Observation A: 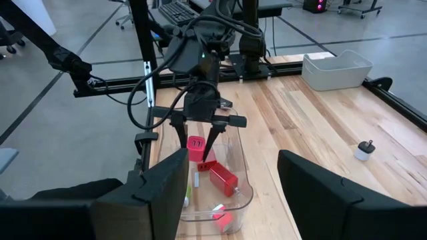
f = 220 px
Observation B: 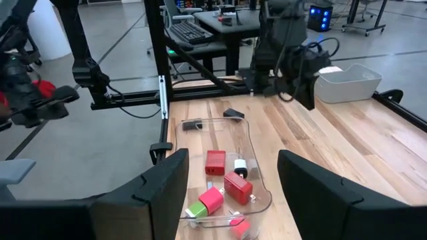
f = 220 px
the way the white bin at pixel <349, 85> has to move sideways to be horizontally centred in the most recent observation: left.
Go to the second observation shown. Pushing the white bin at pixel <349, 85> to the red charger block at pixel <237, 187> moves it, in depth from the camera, closer
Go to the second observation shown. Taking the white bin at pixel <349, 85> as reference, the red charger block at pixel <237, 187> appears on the left side in the photo.
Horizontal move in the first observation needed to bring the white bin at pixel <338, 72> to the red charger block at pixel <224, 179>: left.
